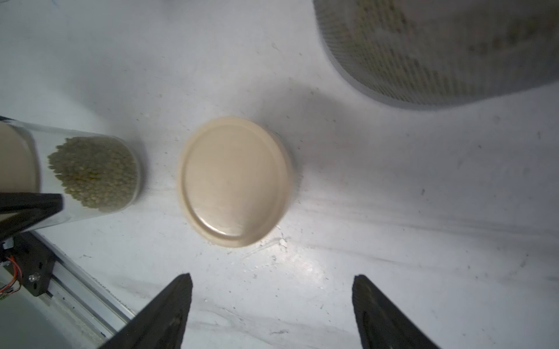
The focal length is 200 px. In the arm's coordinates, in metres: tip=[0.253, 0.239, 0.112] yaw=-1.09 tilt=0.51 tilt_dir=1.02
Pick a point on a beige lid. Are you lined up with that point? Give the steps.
Beige lid: pixel (235, 172)
Where the gripper would land: (299, 228)
Offset right in the picture: about -0.031 m
Offset up in the picture: about 0.050 m
Picture right, in the arm's axes = (cos(yaw), sin(yaw)) = (cos(-1.09), sin(-1.09)) = (0.462, -0.887)
Picture up, in the arm's axes = (-sin(yaw), cos(yaw)) = (0.887, 0.462)
Move = offset right * picture right + offset up * picture up = -0.031 * (0.462, -0.887) + 0.050 * (0.887, 0.462) = (0.030, 0.051) m
New position = tip + move = (0.253, 0.239) + (0.030, 0.051) = (0.283, 0.290) m
Length of the move = sqrt(0.030^2 + 0.051^2) = 0.059 m
Lined up (within 0.02 m)? 0.059 >= 0.02, so no
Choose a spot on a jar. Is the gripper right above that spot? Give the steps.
Jar: pixel (80, 165)
Where the gripper would land: (299, 228)
Offset right in the picture: about -0.181 m
Offset up in the picture: about 0.054 m
Picture right, in the arm's axes = (cos(yaw), sin(yaw)) = (cos(-1.09), sin(-1.09)) = (0.462, -0.887)
Picture up, in the arm's axes = (-sin(yaw), cos(yaw)) = (0.887, 0.462)
Move = offset right * picture right + offset up * picture up = -0.181 * (0.462, -0.887) + 0.054 * (0.887, 0.462) = (-0.036, 0.185) m
New position = tip + move = (0.253, 0.239) + (-0.036, 0.185) = (0.217, 0.424) m
Length of the move = sqrt((-0.036)^2 + 0.185^2) = 0.188 m
Lined up (within 0.02 m)? 0.188 >= 0.02, so no
